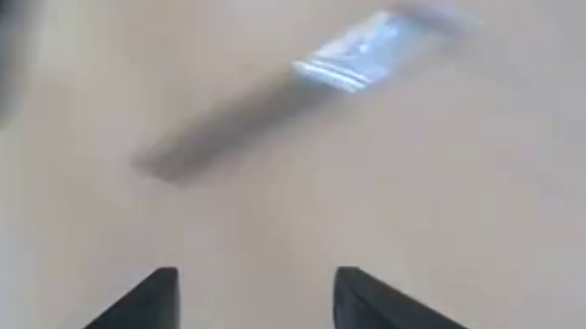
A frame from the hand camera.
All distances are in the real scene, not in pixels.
The distance separating the spot at (304, 41) and the spot at (97, 163) is roughly 112 millimetres.
From the spot at (236, 116) to the spot at (206, 61) it is 38 millimetres.
The camera is separated from the spot at (206, 61) by 264 millimetres.
The spot at (303, 95) appears at a camera distance of 239 millimetres.
A string stretched from the spot at (5, 202) to the spot at (303, 95) would measure 159 millimetres.
